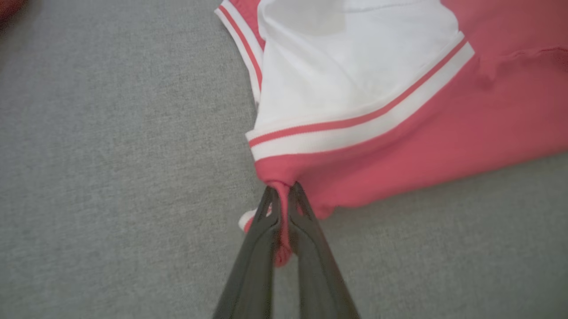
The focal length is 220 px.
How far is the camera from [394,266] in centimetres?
12.0

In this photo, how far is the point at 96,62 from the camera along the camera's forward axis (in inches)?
5.62

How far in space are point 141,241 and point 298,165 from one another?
9.2cm

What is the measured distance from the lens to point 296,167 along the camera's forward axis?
10.3 cm

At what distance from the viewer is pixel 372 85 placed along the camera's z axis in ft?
0.421

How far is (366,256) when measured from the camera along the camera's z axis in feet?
0.392

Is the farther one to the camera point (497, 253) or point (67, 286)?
point (497, 253)

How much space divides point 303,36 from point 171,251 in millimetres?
150

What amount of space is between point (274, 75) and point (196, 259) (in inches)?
4.32

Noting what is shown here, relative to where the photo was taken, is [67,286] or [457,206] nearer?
[67,286]

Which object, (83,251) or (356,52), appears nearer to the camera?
(83,251)

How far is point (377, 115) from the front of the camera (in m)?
0.119

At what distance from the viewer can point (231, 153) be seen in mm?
128

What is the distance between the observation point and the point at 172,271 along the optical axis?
111 millimetres

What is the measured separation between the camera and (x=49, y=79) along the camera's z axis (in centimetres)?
13.8

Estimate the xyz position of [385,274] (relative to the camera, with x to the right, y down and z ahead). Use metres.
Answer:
(0.056, 0.058, 0.119)

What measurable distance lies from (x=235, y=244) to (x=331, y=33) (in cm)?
14.5

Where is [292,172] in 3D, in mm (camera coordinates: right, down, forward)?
(4, 1, 102)

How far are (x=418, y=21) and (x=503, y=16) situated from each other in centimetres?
9.6

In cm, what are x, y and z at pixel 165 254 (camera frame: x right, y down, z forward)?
(-6.2, 4.5, 11.3)

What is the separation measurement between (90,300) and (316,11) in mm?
216
